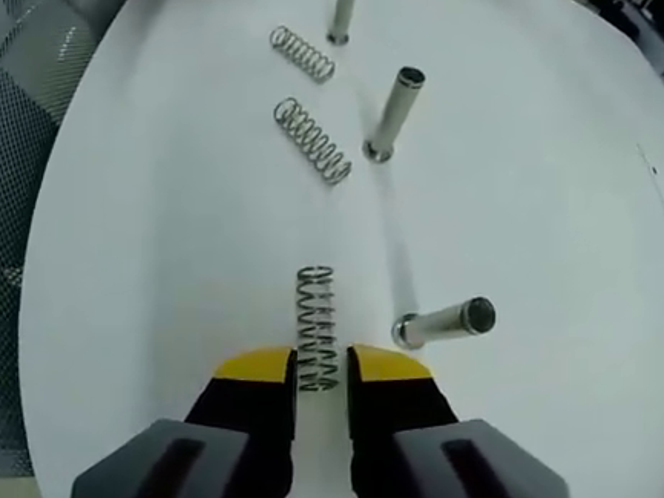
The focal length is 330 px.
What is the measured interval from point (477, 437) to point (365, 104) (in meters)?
0.179

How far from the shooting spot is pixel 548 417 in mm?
135

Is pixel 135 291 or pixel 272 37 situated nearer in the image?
pixel 135 291

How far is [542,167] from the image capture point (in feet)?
0.634

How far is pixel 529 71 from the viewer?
241 mm

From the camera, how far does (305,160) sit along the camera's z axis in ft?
0.528

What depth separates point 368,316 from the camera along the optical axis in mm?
140

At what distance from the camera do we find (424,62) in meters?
0.208

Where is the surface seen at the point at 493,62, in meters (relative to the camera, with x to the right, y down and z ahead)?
(0.149, -0.161, 0.230)

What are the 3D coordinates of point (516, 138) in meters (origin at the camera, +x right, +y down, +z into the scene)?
(0.134, -0.075, 0.198)

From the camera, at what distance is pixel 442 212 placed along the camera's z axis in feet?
0.539

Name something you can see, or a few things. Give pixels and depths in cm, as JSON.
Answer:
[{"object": "leaning pin", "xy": [443, 324], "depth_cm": 10.2}]

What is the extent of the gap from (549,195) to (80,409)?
11.64 inches

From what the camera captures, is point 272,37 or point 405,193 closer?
point 405,193

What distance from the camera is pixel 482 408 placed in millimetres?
133

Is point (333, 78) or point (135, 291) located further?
point (333, 78)

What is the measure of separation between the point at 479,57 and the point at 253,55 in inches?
7.59

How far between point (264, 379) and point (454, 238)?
0.383 ft
